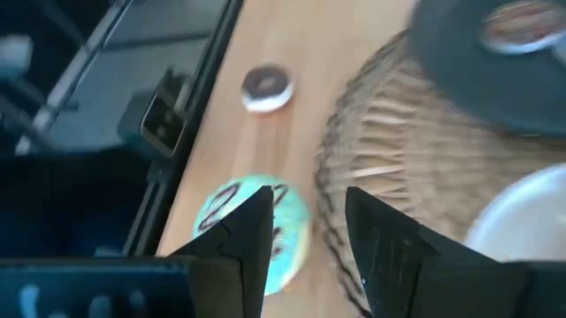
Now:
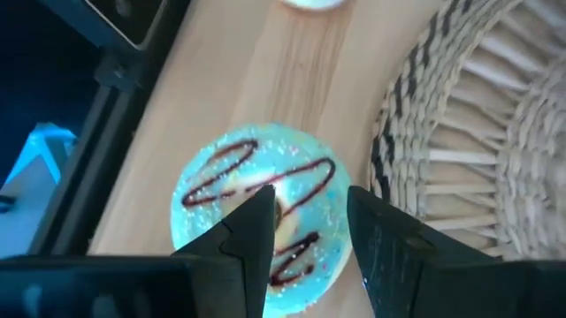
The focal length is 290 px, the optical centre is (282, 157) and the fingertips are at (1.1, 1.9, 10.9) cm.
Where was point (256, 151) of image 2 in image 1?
[238, 189]
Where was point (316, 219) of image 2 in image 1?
[278, 219]
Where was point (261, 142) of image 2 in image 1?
[241, 184]
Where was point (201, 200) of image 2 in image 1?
[209, 224]
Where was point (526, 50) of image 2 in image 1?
[401, 101]
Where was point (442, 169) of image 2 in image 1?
[364, 181]
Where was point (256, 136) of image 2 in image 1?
[238, 181]
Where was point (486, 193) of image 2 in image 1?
[399, 189]
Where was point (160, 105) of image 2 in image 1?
[186, 184]
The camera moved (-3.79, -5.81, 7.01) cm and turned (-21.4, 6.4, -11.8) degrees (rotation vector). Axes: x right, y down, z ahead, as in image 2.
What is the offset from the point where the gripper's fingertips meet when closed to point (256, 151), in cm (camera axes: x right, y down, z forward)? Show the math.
In image 1: (238, 189)
Lens distortion: small
Corrected for the turn = (238, 189) rotated by (21.4, -6.4, 11.8) degrees = (207, 65)
Shift in y = 65 - 151 = -86 px
Pixels from centre = 65 - 157 = -92 px
Depth = (focal length * move down - pixels from centre * move ahead) / shift = (290 * (-5.81) - (-92) * 7.01) / (-86) = (-1684.9 - (-644.92)) / (-86) = -1039.98 / (-86) = 12.1 cm
Right of the camera = (x - centre x) * depth / focal length = (256 - 282) * 12.1 / 290 = -1.1 cm
Down from the camera = (y - centre y) * depth / focal length = (151 - 157) * 12.1 / 290 = -0.3 cm
Offset = (right, down, depth) - fingertips = (-1.1, -0.3, 12.1) - (1.1, 1.9, 10.9) = (-2.2, -2.2, 1.2) cm
Between the fingers? no
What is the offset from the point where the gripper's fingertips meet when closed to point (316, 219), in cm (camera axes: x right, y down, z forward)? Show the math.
In image 1: (278, 219)
Lens distortion: small
Corrected for the turn = (278, 219) rotated by (21.4, -6.4, 11.8) degrees = (244, 105)
Shift in y = 105 - 219 = -114 px
Pixels from centre = 105 - 157 = -52 px
Depth = (focal length * move down - pixels from centre * move ahead) / shift = (290 * (-5.81) - (-52) * 7.01) / (-114) = (-1684.9 - (-364.52)) / (-114) = -1320.38 / (-114) = 11.6 cm
Right of the camera = (x - centre x) * depth / focal length = (316 - 282) * 11.6 / 290 = 1.4 cm
Down from the camera = (y - centre y) * depth / focal length = (219 - 157) * 11.6 / 290 = 2.5 cm
Offset = (right, down, depth) - fingertips = (1.4, 2.5, 11.6) - (1.1, 1.9, 10.9) = (0.3, 0.6, 0.7) cm
Between the fingers? yes
